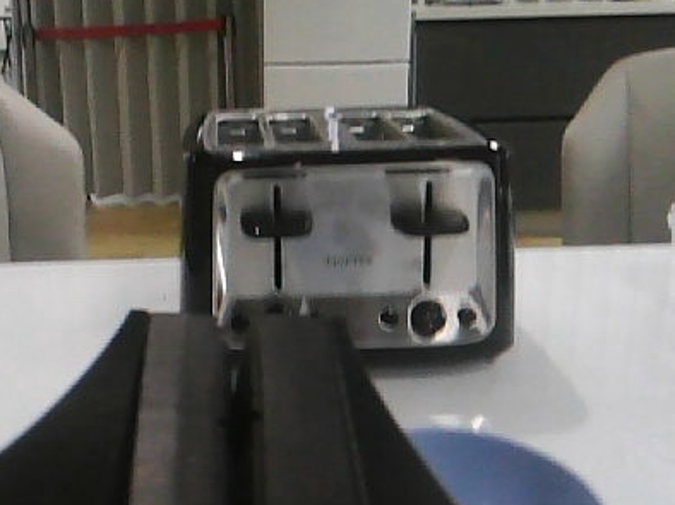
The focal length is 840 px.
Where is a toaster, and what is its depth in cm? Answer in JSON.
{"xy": [364, 218], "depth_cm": 63.6}
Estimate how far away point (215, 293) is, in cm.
64.6
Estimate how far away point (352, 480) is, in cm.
8.1
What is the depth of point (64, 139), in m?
1.692
